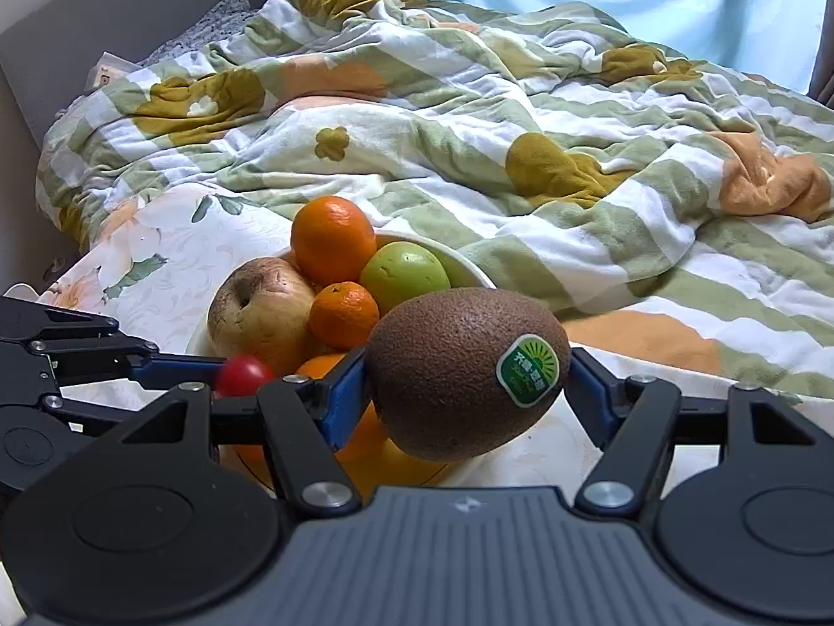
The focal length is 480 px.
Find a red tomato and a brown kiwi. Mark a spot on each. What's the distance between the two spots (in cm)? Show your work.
Red tomato: at (243, 373), depth ≈ 19.7 cm
Brown kiwi: at (435, 350), depth ≈ 11.5 cm
Difference in the image plane ≈ 10.0 cm
Depth difference = 19.7 - 11.5 = 8.2 cm
Total distance = √(difference in the image plane² + depth difference²) = √(10.0² + 8.2²) = 12.9 cm
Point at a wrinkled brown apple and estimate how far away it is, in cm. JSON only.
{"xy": [260, 306], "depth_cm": 23.2}
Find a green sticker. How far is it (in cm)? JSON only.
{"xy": [528, 367], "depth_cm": 11.7}
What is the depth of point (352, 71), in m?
0.857
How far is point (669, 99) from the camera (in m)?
0.808
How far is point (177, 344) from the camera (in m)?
0.294
